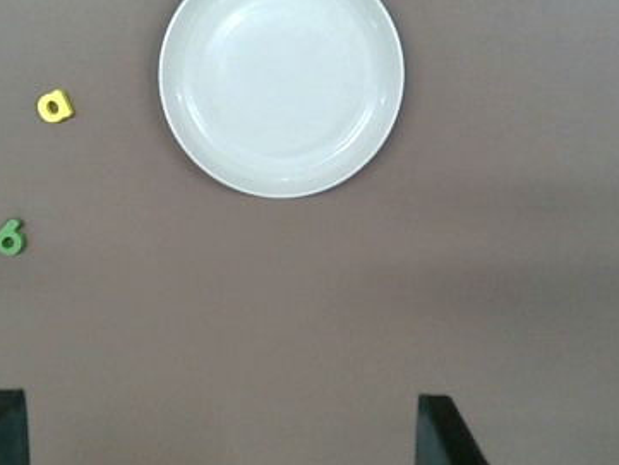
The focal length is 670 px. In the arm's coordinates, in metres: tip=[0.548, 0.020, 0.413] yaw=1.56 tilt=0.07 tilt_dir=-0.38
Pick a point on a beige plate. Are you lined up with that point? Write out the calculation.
Beige plate: pixel (283, 72)
Where the gripper would land: (266, 150)
Gap right in the picture ≈ 0.015 m
Gap up in the picture ≈ 0.066 m
Picture right, in the arm's axes = (cos(yaw), sin(yaw)) = (cos(1.56), sin(1.56)) = (0.011, 1.000)
Picture up, in the arm's axes = (-sin(yaw), cos(yaw)) = (-1.000, 0.011)
Move = gap right × picture right + gap up × picture up = 0.015 × (0.011, 1.000) + 0.066 × (-1.000, 0.011) = (-0.066, 0.016) m
New position = tip + move = (0.548, 0.020) + (-0.066, 0.016) = (0.482, 0.036) m
Distance to move = √((-0.066)² + 0.016²) = 0.068 m
Lined up (within 0.02 m)? 0.068 ≥ 0.02, so no
